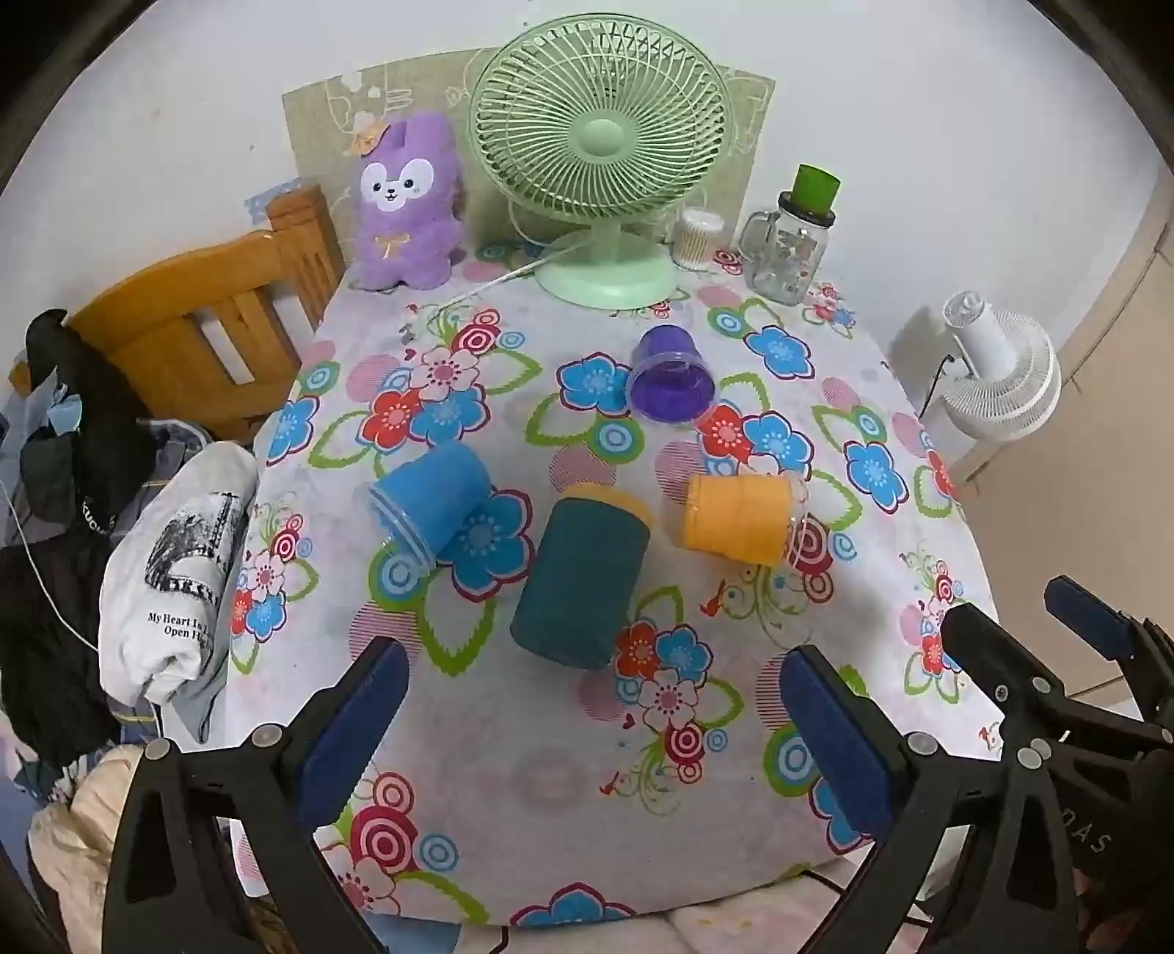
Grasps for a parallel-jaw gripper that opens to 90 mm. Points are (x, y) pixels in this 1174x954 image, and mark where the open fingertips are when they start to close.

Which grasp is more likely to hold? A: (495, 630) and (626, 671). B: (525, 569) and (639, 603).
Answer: B

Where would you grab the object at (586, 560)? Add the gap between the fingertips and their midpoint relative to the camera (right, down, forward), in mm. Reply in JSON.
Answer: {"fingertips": [[520, 561], [646, 601]], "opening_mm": 87, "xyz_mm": [-5, 46, 293]}

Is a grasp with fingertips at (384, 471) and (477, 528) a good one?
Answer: Yes

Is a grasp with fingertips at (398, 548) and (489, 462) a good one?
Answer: Yes

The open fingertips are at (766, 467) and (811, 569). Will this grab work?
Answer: No

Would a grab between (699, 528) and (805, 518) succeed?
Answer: No

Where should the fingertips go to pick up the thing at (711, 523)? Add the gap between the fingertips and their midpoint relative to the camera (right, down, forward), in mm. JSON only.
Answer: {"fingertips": [[745, 470], [747, 575]], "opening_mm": 85, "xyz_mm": [111, 6, 306]}

